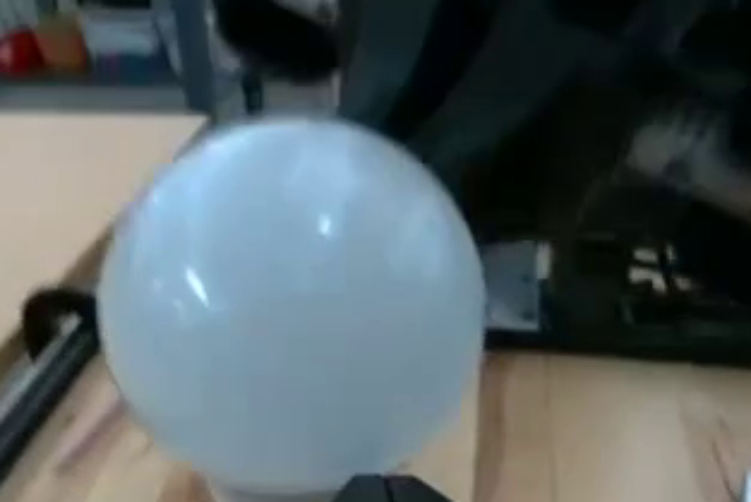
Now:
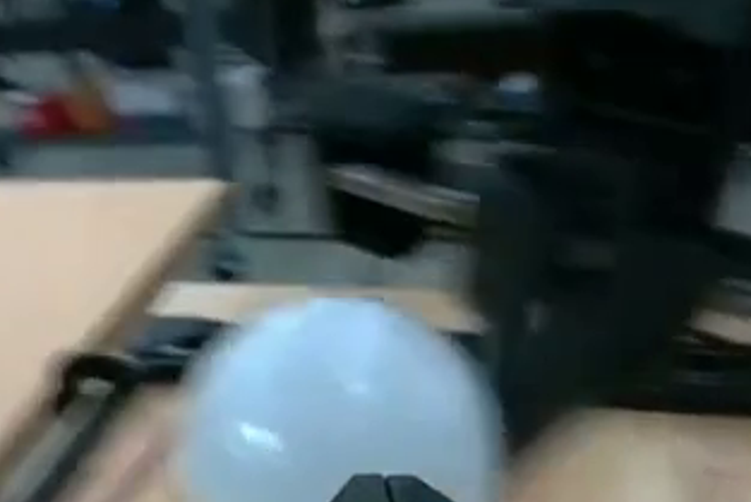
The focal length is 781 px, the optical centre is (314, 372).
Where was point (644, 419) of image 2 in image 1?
[649, 370]
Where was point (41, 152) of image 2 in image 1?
[14, 90]
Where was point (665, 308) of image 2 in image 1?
moved
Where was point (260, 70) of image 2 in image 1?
hidden
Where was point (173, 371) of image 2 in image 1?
hidden
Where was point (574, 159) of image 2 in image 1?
moved
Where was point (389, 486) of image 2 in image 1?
on the gripper
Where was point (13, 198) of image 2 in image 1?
out of view
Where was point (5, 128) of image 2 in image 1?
out of view
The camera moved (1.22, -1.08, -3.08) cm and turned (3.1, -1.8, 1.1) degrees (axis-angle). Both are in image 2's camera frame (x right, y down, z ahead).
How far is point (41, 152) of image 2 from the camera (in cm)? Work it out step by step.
In image 1: (14, 90)
Lens distortion: small
Without the rotation = (14, 90) rotated by (-3.1, 1.8, -1.1) degrees = (42, 145)
Shift in y = 145 - 152 = -7 px, too small to triangulate
Depth ≈ 272.2 cm
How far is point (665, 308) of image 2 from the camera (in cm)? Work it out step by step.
In image 1: it moved, so can't triangulate
Depth ≈ 19.9 cm
